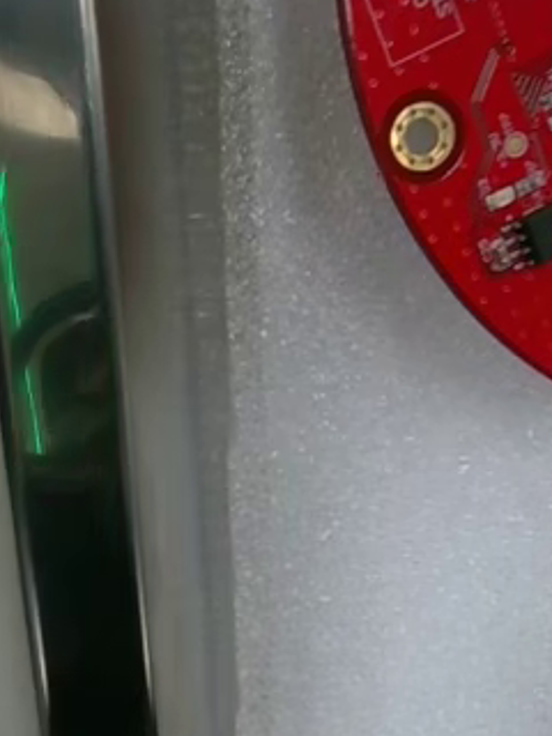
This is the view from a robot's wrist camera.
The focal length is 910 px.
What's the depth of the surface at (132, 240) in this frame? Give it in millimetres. Maybe 83 mm.
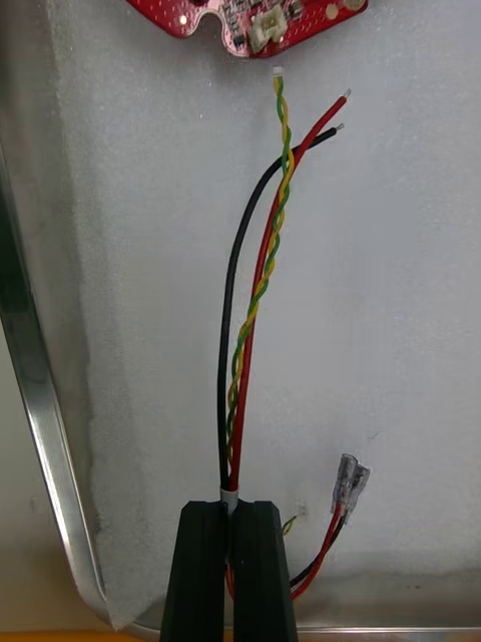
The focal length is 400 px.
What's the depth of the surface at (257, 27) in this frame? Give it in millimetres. Maybe 99 mm.
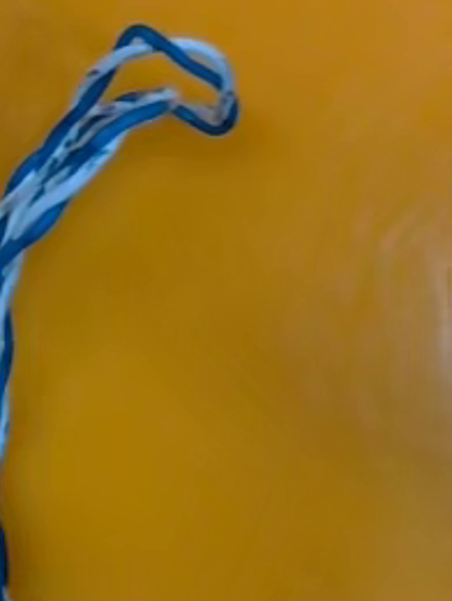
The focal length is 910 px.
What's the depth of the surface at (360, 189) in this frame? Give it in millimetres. Maybe 98 mm.
